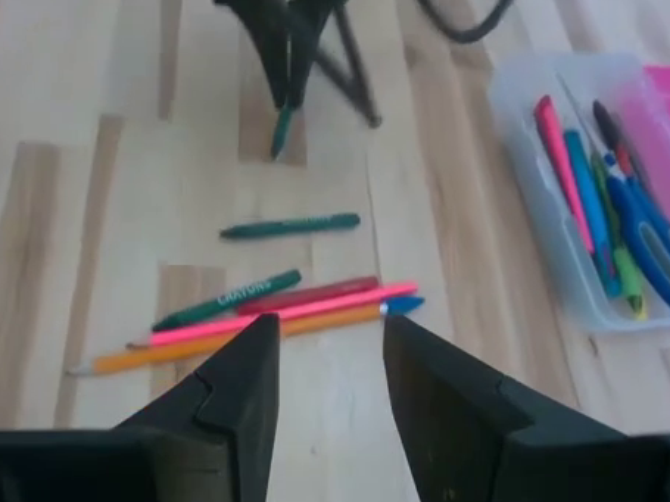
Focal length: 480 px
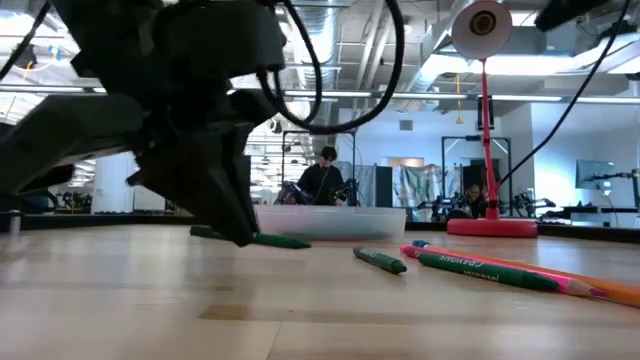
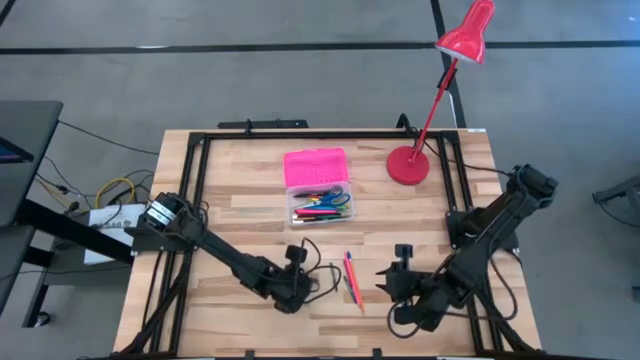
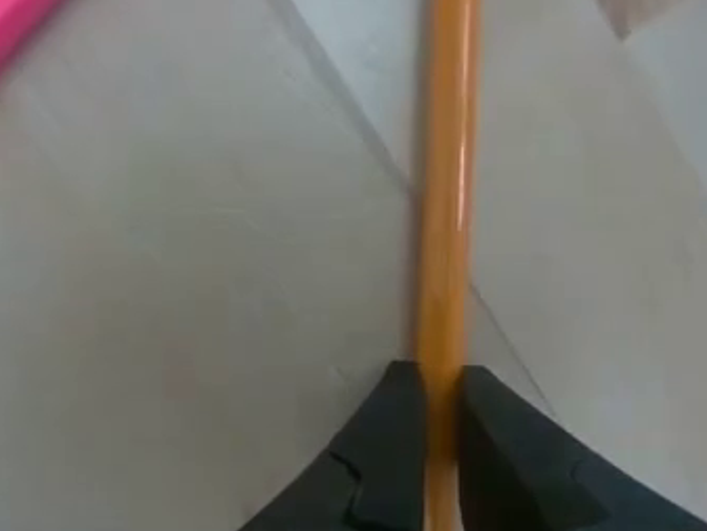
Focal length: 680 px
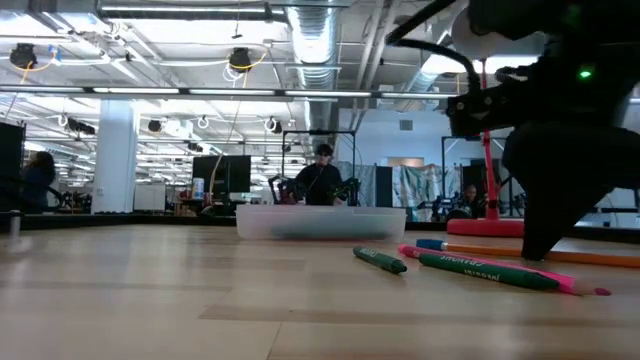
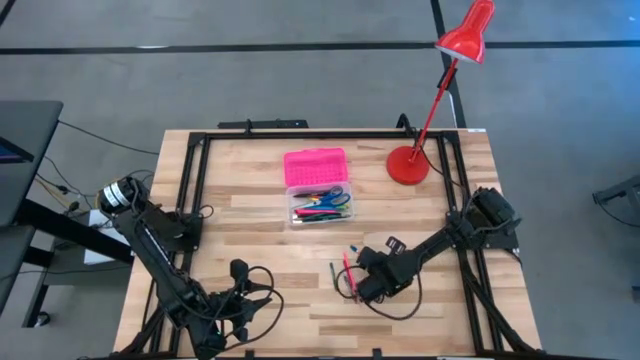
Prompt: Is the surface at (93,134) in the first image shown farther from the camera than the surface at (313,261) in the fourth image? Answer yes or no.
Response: yes

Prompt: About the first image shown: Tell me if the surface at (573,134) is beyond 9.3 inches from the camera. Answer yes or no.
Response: yes

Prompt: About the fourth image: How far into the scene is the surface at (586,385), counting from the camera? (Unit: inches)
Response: 4.0 inches

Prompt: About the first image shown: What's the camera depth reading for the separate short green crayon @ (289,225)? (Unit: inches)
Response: 11.5 inches

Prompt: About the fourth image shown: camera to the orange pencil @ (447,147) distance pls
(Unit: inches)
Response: 3.4 inches

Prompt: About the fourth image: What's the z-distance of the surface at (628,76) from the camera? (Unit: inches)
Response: 3.8 inches

